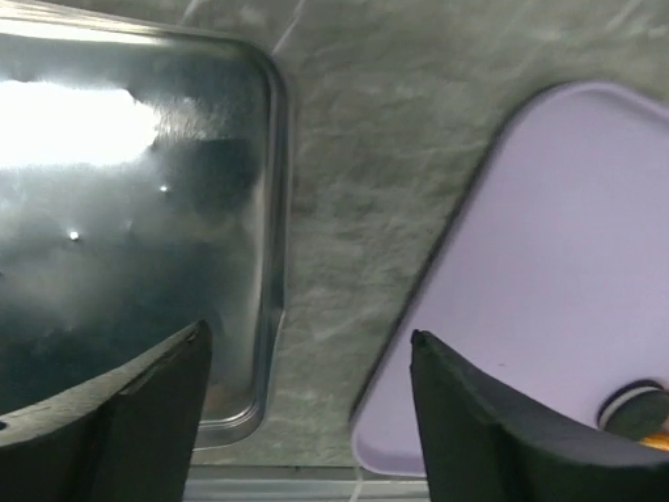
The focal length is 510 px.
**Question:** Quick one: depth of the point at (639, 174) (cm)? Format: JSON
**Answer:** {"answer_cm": 23.3}

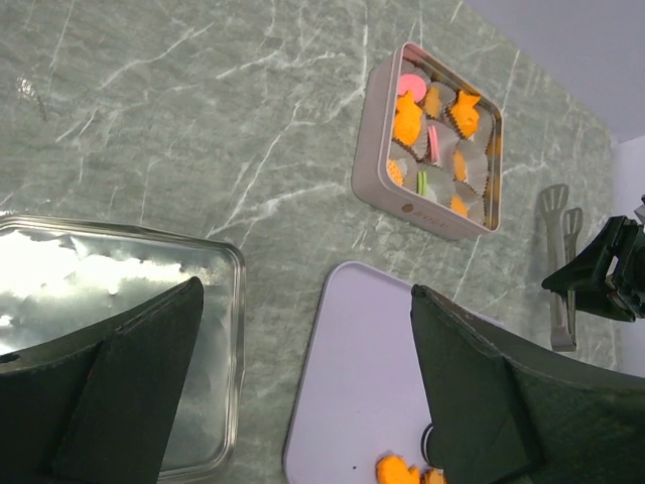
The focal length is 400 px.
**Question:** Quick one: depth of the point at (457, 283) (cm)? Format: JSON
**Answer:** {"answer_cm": 49.7}

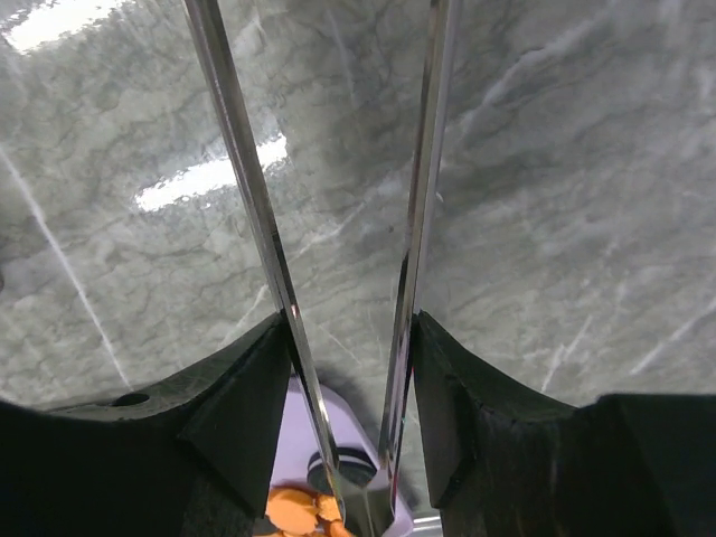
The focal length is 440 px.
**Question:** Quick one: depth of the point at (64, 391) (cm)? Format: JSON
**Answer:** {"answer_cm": 24.5}

